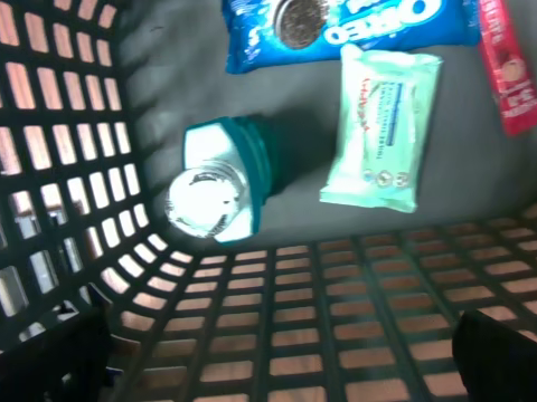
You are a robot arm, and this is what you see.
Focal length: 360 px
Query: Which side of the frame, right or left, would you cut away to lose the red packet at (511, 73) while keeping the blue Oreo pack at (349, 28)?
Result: right
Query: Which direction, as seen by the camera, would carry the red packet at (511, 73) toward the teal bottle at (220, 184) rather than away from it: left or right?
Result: left
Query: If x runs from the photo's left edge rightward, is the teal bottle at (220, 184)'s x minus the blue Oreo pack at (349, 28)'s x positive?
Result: no
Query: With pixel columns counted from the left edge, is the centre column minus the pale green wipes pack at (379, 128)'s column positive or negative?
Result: negative
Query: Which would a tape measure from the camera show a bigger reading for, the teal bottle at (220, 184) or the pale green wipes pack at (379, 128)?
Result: the pale green wipes pack
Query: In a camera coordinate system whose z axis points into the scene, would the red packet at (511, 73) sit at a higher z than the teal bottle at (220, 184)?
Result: yes
